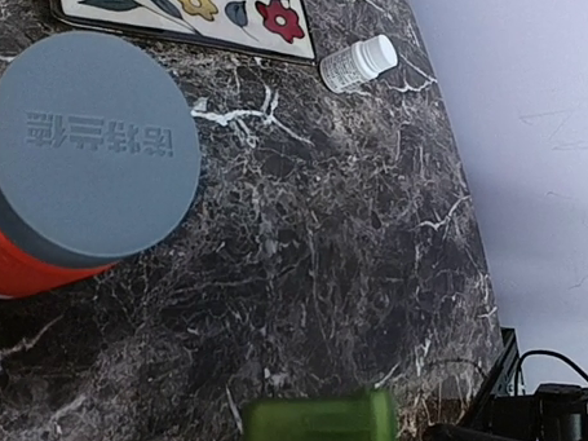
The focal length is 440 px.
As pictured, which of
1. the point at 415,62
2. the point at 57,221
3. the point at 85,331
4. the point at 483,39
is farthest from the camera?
the point at 483,39

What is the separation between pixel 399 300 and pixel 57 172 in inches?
13.50

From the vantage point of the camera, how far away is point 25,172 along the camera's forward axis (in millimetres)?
72

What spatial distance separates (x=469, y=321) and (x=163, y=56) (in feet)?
1.47

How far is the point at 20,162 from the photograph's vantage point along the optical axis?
71 millimetres

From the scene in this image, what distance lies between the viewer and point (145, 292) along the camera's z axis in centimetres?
20.1

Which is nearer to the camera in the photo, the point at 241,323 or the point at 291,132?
the point at 241,323

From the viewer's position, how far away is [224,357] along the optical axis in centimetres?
22.7

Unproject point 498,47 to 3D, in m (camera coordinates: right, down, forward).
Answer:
(0.316, -0.274, 0.609)

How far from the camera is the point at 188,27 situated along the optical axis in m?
0.23

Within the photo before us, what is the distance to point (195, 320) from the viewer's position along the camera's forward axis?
8.62 inches

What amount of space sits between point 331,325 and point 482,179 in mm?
468

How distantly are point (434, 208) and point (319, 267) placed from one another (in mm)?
233

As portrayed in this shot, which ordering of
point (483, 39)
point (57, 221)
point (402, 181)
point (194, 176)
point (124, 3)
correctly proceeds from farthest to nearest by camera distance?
point (483, 39) → point (402, 181) → point (124, 3) → point (194, 176) → point (57, 221)

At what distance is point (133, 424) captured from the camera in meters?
0.18

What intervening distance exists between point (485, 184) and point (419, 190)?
257mm

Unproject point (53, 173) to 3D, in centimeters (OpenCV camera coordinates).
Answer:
(-4.6, -0.9, 7.6)

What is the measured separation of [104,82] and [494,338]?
60.9cm

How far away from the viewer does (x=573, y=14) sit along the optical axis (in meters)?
0.53

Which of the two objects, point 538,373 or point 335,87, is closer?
point 335,87

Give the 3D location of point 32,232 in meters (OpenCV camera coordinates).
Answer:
(-0.048, 0.002, 0.072)

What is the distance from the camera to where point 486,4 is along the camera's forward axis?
0.61m
